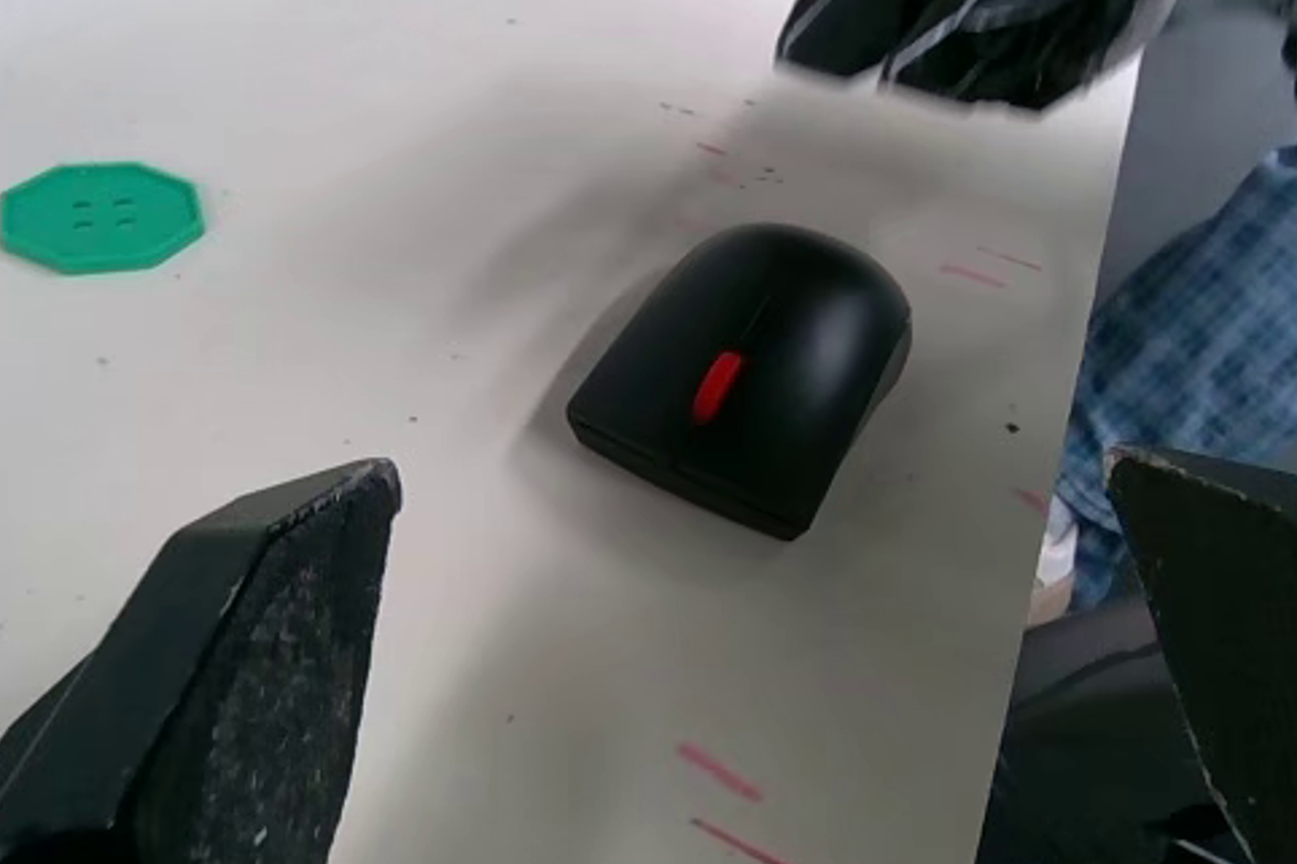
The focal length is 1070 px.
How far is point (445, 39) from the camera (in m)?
0.391
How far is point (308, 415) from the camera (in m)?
0.228
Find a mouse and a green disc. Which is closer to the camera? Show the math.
Mouse: pixel (735, 394), depth ≈ 22.7 cm
Green disc: pixel (90, 219), depth ≈ 26.0 cm
Depths: 22.7 < 26.0
Closer: mouse
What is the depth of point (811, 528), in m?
0.232
